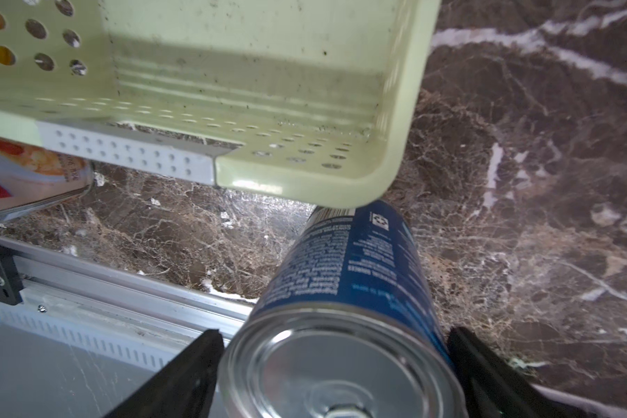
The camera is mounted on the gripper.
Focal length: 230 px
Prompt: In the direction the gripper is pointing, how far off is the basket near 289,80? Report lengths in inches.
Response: Estimated 4.2 inches.

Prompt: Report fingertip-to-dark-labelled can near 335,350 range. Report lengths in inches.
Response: Around 0.9 inches to the dark-labelled can near 335,350.

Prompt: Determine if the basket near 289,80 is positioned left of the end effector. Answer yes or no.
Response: Yes.

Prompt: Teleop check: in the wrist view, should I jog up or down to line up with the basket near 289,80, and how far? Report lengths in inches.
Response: Go 3.5 inches up.

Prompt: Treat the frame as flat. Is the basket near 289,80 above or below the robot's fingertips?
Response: The basket near 289,80 appears above the robot's fingertips in the frame.

